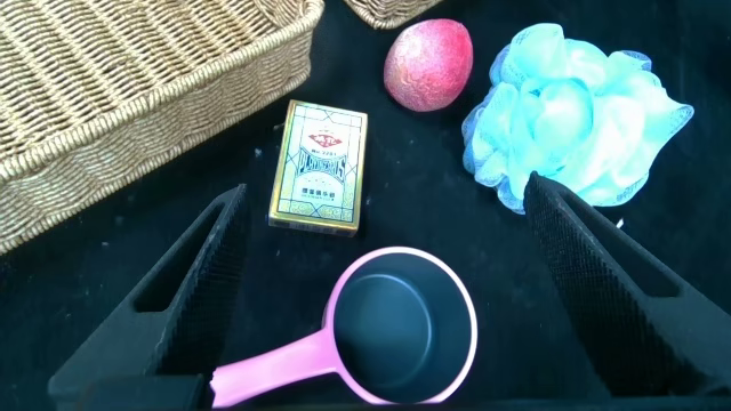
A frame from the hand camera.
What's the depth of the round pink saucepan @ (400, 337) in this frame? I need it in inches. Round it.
Approximately 10 inches
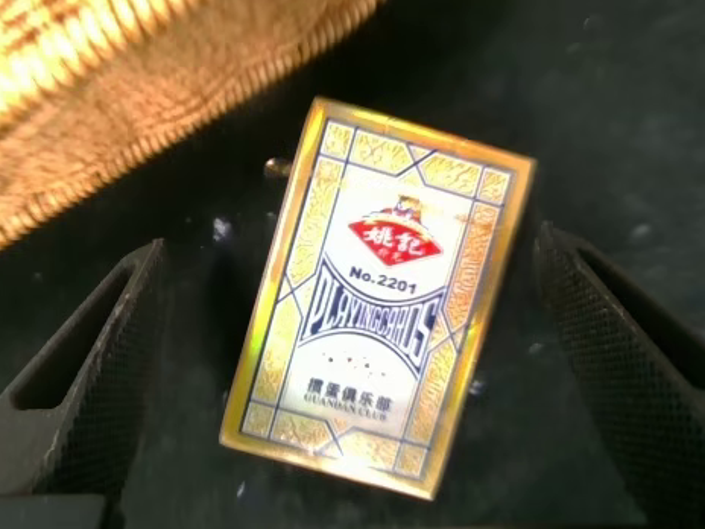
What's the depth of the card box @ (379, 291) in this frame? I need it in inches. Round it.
Approximately 5 inches
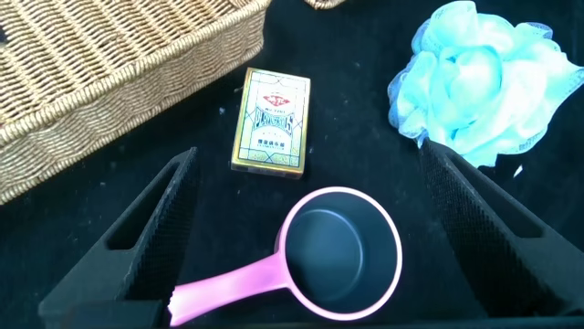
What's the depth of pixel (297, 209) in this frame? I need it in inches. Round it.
Approximately 8 inches
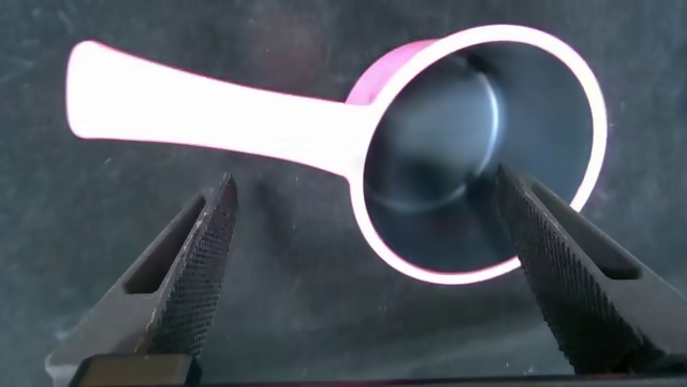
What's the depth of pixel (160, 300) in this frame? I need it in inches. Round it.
Approximately 3 inches
